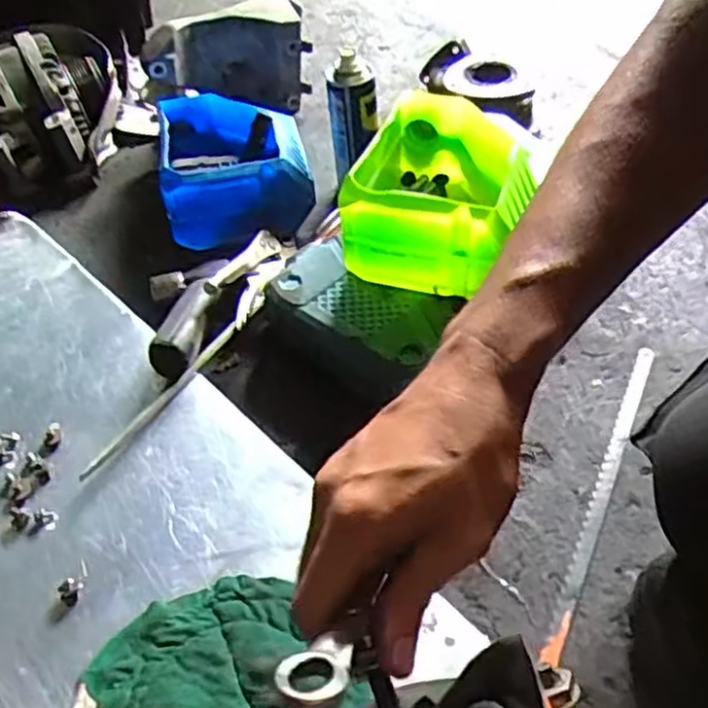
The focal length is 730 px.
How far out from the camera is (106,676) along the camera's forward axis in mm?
451

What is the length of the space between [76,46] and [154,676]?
75.7 centimetres

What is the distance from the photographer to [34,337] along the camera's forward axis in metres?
0.656

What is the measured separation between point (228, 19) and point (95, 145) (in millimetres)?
222

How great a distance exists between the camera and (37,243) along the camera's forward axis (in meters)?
0.739

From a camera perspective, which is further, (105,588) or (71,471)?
(71,471)

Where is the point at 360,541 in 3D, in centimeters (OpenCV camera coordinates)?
(0.2, 7.4, 28.6)

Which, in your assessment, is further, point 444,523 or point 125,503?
point 125,503

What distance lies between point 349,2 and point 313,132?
392 millimetres

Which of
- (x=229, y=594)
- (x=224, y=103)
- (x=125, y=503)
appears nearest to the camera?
(x=229, y=594)

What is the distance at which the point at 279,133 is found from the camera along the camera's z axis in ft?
2.532

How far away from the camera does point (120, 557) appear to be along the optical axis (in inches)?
20.02

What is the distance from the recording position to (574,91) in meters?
0.950

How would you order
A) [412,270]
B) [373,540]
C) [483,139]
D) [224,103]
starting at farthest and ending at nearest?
[224,103] → [483,139] → [412,270] → [373,540]

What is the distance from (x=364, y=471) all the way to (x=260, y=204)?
50.7cm

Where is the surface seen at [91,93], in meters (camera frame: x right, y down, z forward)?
(-0.318, -0.316, 0.881)

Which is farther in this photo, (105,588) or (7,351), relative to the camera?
(7,351)

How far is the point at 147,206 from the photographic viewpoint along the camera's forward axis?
0.884 metres

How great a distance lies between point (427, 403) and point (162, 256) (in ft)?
1.957

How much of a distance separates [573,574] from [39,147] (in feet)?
2.305

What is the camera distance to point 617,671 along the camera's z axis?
46.8 cm

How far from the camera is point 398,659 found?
1.003ft

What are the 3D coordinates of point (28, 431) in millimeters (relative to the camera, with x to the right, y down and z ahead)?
(-264, 63, 589)
